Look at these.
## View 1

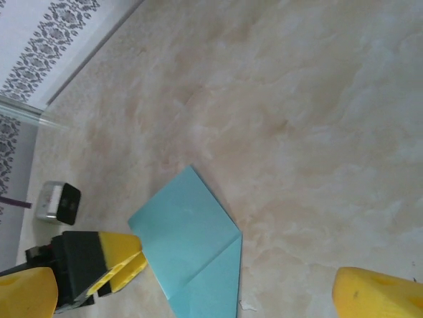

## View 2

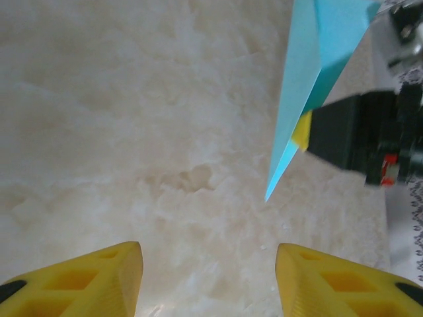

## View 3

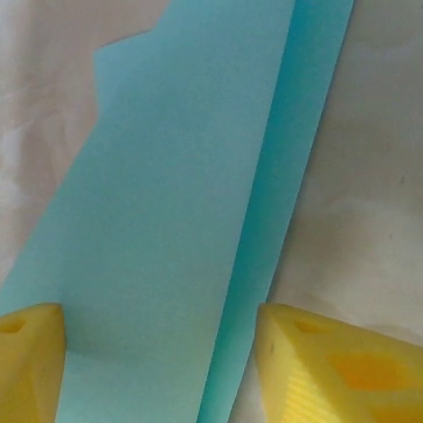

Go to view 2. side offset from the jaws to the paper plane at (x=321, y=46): 9 centimeters right
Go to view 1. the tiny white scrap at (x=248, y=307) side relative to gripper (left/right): right
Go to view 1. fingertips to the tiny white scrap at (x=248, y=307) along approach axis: 9 centimeters
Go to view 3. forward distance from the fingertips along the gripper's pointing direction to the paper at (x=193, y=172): 1 centimeter
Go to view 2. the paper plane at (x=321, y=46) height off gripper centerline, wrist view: 6 centimeters up
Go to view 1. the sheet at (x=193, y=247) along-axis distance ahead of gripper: 15 centimeters
